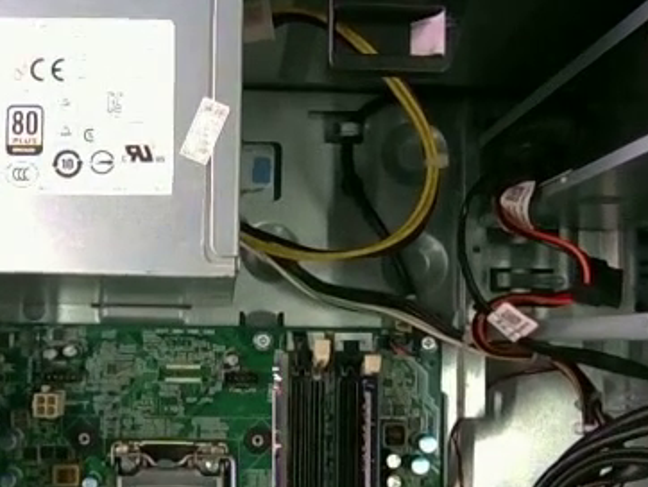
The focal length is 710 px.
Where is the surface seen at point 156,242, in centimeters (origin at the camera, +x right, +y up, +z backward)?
(-4.0, 0.0, -16.7)

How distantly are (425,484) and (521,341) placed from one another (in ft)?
0.291

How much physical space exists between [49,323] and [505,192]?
0.196 meters

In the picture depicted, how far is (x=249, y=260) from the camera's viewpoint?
32.3 centimetres

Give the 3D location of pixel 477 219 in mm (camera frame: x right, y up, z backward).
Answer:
(68, 10, -332)

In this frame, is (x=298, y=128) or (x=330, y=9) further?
(x=298, y=128)

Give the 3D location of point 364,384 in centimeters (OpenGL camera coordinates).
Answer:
(1.7, -5.9, -29.8)

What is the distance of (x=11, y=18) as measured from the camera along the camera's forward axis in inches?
6.65

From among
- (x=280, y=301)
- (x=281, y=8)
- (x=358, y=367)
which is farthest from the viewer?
(x=280, y=301)

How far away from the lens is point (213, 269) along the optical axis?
6.62 inches

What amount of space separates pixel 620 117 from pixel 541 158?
47 millimetres

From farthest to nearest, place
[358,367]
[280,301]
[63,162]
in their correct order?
[280,301] > [358,367] > [63,162]

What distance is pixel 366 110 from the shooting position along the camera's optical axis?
33.6cm

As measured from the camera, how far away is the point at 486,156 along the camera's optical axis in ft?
1.077

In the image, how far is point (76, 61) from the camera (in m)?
0.170

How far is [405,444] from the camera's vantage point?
1.011ft

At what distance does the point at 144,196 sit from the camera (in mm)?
168

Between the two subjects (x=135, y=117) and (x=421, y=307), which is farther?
(x=421, y=307)

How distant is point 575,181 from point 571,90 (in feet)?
0.101

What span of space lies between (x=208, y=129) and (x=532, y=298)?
0.152 meters

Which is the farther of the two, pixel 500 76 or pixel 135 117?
pixel 500 76

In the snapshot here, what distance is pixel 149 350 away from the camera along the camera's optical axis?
301mm

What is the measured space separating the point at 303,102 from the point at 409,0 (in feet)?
0.508
